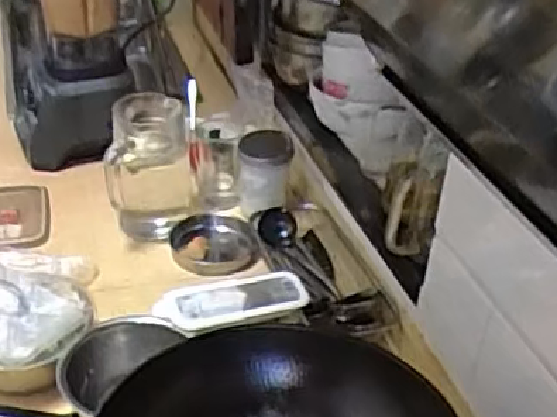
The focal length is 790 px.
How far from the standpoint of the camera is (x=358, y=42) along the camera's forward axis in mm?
1136

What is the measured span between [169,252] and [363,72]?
37.6cm

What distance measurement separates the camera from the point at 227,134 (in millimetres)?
1287

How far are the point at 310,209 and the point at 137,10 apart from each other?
796mm

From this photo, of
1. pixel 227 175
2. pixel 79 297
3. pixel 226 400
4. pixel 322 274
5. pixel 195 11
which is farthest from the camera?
pixel 195 11

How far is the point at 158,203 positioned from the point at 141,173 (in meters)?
0.074

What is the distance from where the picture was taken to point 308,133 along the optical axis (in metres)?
1.345

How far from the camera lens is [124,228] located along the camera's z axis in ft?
3.928

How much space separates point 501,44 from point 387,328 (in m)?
0.425

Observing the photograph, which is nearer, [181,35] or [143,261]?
[143,261]

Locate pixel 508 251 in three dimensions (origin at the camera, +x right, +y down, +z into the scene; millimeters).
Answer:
(285, 55, 1024)

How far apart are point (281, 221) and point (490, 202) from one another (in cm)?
29.0

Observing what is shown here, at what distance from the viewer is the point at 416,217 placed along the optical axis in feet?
3.383

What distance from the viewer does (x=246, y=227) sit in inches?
47.35

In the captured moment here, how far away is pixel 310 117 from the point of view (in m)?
1.330

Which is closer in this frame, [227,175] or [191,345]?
[191,345]

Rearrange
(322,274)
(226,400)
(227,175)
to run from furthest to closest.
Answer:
1. (227,175)
2. (322,274)
3. (226,400)

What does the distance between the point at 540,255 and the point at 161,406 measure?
0.516 meters

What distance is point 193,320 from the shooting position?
0.940m

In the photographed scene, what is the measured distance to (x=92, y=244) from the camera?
1155 millimetres

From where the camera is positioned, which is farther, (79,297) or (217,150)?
(217,150)

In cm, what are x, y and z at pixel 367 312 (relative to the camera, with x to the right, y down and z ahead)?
(11.0, 13.0, 99.9)

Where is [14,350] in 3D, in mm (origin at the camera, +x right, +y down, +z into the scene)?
(-295, 158, 854)
